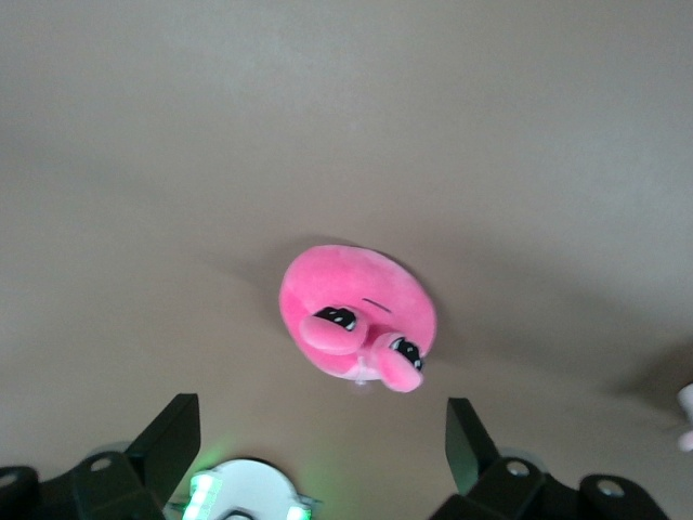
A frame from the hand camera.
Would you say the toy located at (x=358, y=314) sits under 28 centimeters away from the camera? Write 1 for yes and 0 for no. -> 0
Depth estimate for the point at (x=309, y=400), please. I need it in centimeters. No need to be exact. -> Approximately 60 centimeters.
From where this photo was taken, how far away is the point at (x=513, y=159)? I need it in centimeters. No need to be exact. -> Approximately 49 centimeters.
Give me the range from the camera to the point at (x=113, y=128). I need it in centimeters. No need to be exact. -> Approximately 52 centimeters.
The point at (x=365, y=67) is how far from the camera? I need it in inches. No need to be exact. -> Approximately 19 inches.
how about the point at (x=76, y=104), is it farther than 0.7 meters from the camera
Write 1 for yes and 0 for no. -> 0
